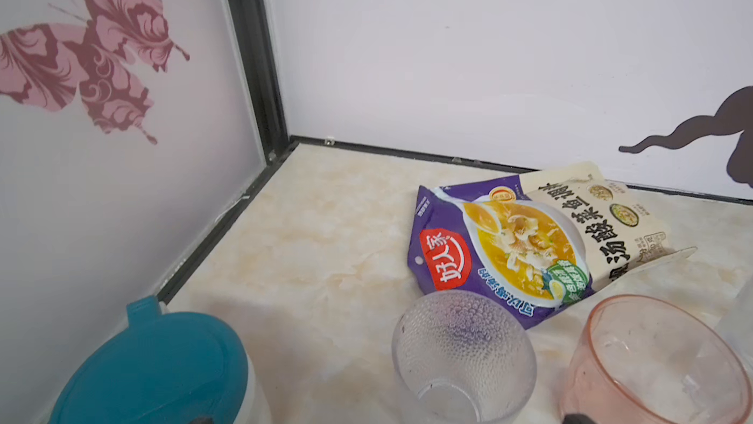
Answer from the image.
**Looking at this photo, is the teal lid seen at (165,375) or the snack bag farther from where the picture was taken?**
The snack bag

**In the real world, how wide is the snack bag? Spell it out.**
Twenty-three centimetres

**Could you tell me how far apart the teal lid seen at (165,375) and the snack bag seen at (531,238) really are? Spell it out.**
Thirty centimetres

